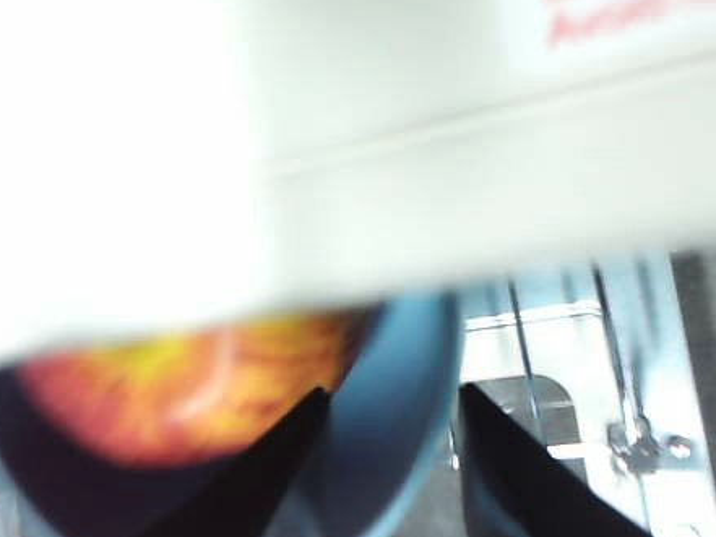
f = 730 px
### From this vantage point, how far off is the point at <75, 195>? Roughly is fine.
About 63 mm

### Is it the case that the point at <659, 453> lies farther from the camera than the point at <31, 25>? Return a boolean.
True

### I wonder if the point at <317, 513> is further away from the camera than the point at <703, 396>. Return a boolean.
False

### Assess if the point at <645, 393> is at a larger distance from the camera than the point at <62, 52>. Return a boolean.
True

### Tell me the distance between the point at <703, 396> and the point at <75, 195>. Roughly is fine.
About 219 mm

